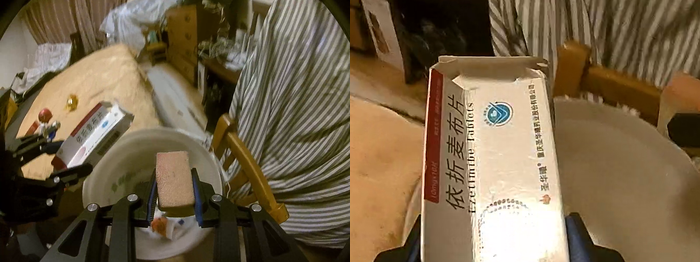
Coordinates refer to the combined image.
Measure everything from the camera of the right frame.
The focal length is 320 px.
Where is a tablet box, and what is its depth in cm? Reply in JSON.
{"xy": [497, 219], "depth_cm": 11.4}
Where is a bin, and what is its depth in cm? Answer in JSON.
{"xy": [653, 208], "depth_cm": 28.1}
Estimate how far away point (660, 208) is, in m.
0.275
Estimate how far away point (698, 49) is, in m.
0.542
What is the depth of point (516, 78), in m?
0.142
